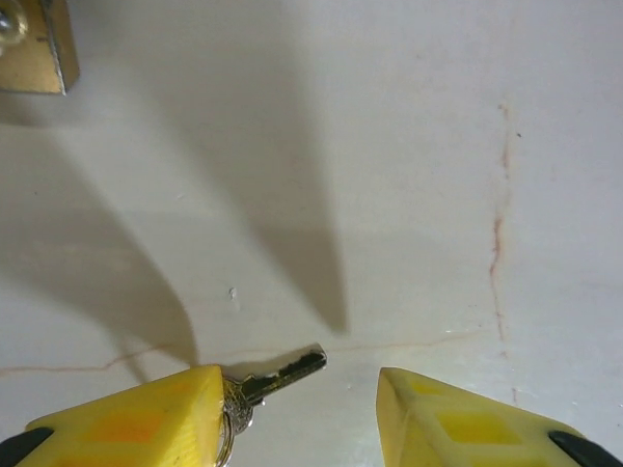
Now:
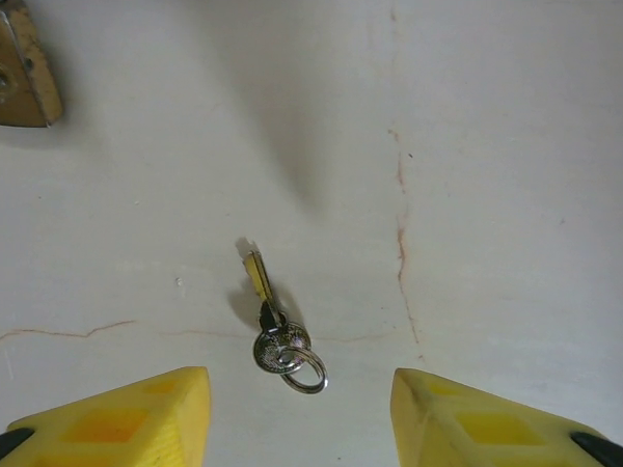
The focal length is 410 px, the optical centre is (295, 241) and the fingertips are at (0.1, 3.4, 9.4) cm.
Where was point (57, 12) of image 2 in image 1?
out of view
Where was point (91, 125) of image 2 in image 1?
[118, 92]
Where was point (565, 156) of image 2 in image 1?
out of view
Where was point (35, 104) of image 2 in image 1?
[51, 59]
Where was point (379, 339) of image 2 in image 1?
[462, 340]
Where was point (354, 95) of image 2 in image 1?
[464, 63]
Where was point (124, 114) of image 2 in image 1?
[166, 78]
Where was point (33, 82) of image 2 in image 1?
[51, 25]
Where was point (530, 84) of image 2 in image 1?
out of view
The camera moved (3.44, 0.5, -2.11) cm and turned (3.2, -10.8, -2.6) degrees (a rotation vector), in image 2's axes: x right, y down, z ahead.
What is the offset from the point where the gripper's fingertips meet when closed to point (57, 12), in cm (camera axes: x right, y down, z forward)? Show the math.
Same point in image 1: out of view, so can't triangulate
Depth ≈ 9.6 cm
Right of the camera = (x - centre x) · depth / focal length = (57 - 295) · 9.6 / 410 = -5.6 cm
Down from the camera = (y - centre y) · depth / focal length = (12 - 241) · 9.6 / 410 = -5.4 cm
From the fingertips = (right, down, depth) - fingertips = (-5.6, -5.4, 9.6) - (0.1, 3.4, 9.4) = (-5.7, -8.8, 0.2) cm
Between the fingers? no
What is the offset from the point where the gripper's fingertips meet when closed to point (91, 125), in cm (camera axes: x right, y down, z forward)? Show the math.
Same point in image 1: (118, 92)
Lens distortion: small
Corrected for the turn = (118, 92) rotated by (-3.2, 10.8, 2.6) degrees = (212, 120)
Shift in x = 212 - 91 = 121 px
Pixels from centre = 212 - 295 = -83 px
Depth = (focal length · move right - pixels from centre · move ahead) / shift = (410 · 3.44 - (-83) · (-2.11)) / 121 = (1410.4 - 175.13) / 121 = 1235.27 / 121 = 10.2 cm
Right of the camera = (x - centre x) · depth / focal length = (91 - 295) · 10.2 / 410 = -5.1 cm
Down from the camera = (y - centre y) · depth / focal length = (125 - 241) · 10.2 / 410 = -2.9 cm
From the fingertips = (right, down, depth) - fingertips = (-5.1, -2.9, 10.2) - (0.1, 3.4, 9.4) = (-5.2, -6.3, 0.8) cm
Between the fingers? no
